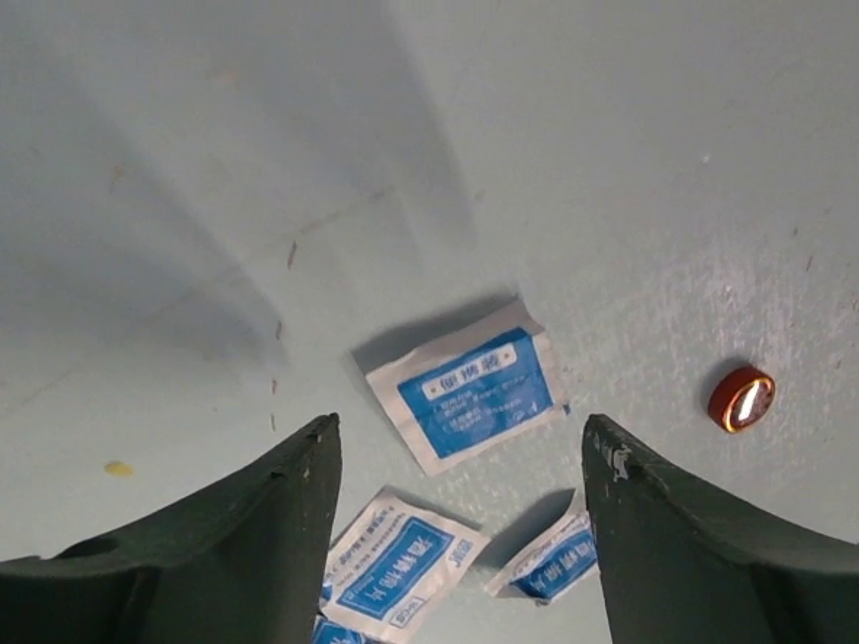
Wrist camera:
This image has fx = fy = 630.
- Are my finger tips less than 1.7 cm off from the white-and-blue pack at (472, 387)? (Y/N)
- N
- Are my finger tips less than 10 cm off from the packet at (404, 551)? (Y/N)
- Y
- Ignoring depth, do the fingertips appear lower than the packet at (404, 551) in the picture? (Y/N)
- N
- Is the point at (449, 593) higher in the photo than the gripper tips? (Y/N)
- N
